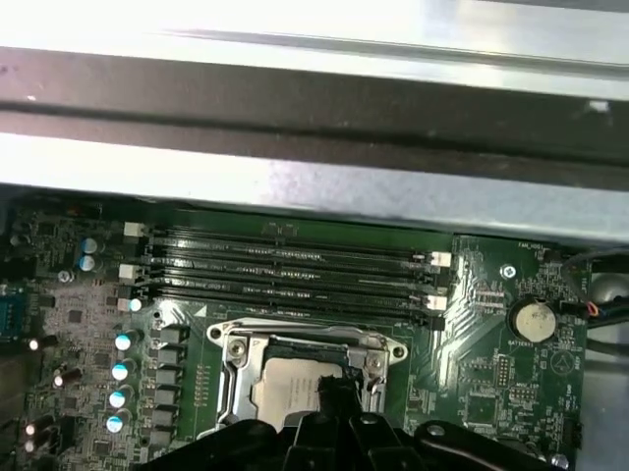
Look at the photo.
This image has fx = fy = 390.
(1) For this image, determine the depth of the spot at (129, 448). In inches, please. Digits only.
Solution: 8.0
(2) Has the spot at (339, 346) got more than 10 inches of space between it and the camera? (Y/N)
Solution: N
(3) Next, the distance between the spot at (129, 448) and the spot at (491, 246). In inches, please. Digits only.
Solution: 8.6
